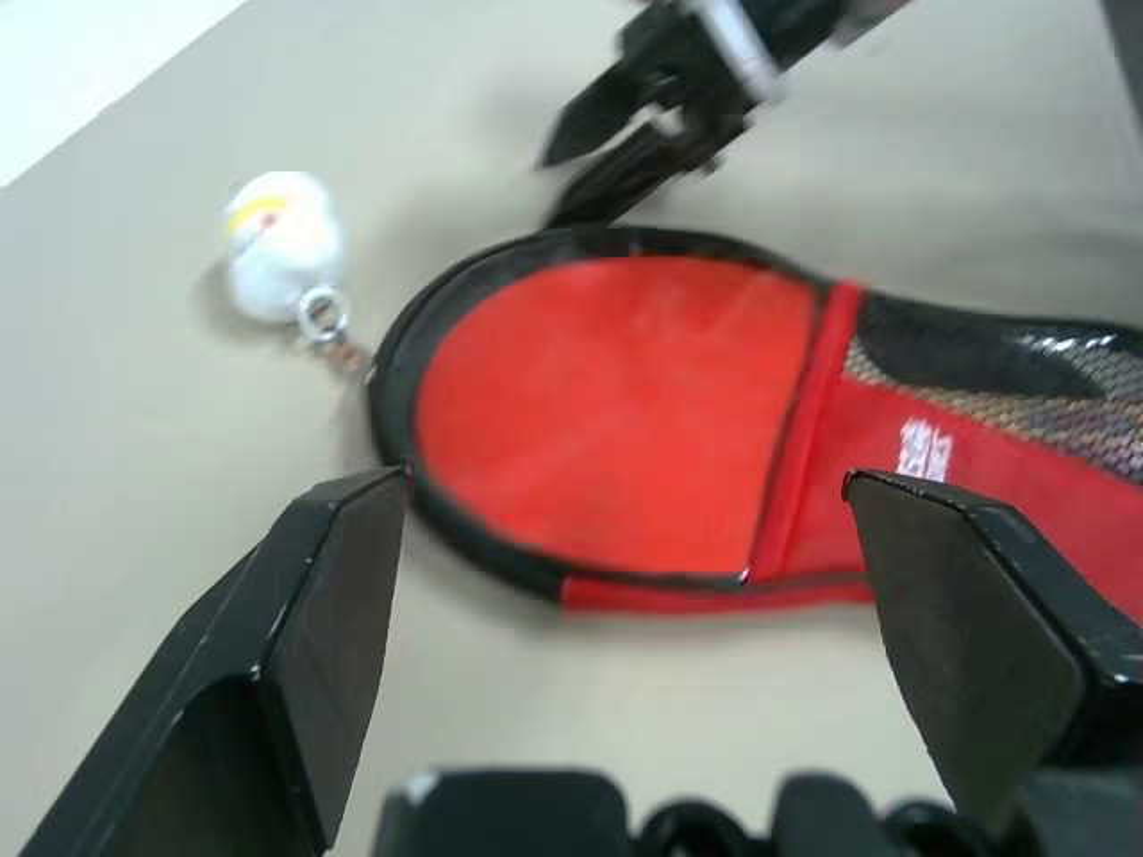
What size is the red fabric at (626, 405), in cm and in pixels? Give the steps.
True size: about 13.3 cm
Endpoints: (433, 362), (779, 440)
Size in the image = sqrt((779 - 433)^2 + (440 - 362)^2) = 355 px
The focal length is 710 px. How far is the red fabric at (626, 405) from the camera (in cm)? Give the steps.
Distance from the camera = focal length * true size / size in the image = 710 * 13.3 / 355 = 26.6 cm
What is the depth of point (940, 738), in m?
0.078
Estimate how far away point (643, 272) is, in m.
0.296
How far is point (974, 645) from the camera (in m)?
0.073
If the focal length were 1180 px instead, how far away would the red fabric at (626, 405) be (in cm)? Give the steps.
Distance from the camera = focal length * true size / size in the image = 1180 * 13.3 / 355 = 44.2 cm
